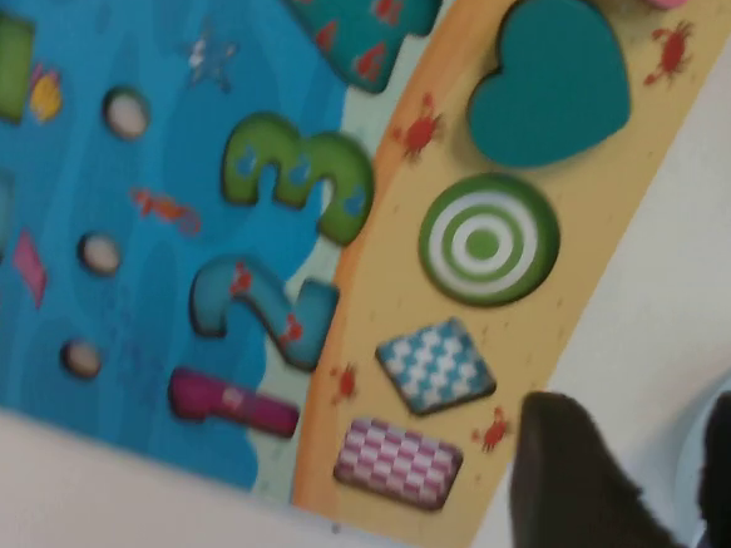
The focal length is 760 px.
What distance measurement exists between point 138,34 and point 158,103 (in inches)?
0.65

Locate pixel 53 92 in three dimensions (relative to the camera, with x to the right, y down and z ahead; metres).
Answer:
(-0.079, -0.046, 0.195)

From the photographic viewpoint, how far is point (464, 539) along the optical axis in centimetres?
23.2

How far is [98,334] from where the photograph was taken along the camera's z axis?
22.3 centimetres

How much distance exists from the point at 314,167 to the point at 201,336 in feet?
0.206

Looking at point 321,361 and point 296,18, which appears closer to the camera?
point 296,18

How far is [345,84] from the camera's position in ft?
0.591

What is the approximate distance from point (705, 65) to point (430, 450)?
123 mm

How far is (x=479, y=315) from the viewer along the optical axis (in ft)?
0.664

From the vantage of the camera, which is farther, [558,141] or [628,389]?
[628,389]

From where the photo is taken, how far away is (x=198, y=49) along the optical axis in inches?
7.14

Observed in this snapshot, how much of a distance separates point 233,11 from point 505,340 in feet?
0.350

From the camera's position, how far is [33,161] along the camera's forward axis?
0.205m

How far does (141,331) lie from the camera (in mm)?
221

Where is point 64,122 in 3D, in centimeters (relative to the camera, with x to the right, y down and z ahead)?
(-7.8, -3.9, 19.9)

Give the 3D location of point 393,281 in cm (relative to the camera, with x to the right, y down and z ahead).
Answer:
(0.7, 0.2, 20.2)

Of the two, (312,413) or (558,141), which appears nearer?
(558,141)

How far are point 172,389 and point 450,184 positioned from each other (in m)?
0.104

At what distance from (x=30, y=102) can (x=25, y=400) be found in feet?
0.306

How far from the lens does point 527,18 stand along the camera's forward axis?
16.1cm

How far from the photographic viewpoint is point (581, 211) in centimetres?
18.4
